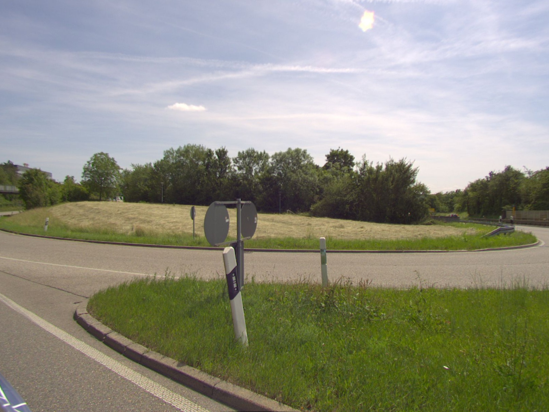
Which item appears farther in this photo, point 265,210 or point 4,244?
point 265,210

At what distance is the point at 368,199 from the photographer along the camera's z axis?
137 ft

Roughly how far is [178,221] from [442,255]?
1725 cm

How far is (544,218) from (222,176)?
48347mm

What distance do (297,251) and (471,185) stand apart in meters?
80.5

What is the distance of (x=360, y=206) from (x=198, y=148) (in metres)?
35.0

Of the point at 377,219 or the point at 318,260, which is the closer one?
the point at 318,260

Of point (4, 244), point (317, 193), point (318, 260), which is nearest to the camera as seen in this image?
point (318, 260)

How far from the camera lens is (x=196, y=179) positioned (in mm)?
61626

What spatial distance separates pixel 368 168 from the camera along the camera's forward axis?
42.5 m

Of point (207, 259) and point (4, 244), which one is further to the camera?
point (4, 244)

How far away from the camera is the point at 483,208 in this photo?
78.9 metres

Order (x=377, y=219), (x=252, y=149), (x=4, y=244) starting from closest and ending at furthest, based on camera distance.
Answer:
(x=4, y=244) → (x=377, y=219) → (x=252, y=149)

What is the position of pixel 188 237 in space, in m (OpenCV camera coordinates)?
(-4.09, 1.47, 16.21)

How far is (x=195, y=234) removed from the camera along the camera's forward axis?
54.6 ft

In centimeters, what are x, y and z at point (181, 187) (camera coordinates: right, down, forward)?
(-1729, -340, 6291)

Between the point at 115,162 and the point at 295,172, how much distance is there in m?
44.7

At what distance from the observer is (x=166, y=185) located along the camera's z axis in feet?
213

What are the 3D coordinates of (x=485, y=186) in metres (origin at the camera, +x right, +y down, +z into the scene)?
(44.86, -4.10, 74.37)

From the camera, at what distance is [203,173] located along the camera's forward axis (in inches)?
2458

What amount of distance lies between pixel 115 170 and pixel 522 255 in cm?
7388

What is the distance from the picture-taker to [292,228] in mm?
24246

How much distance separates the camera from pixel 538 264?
10494 mm
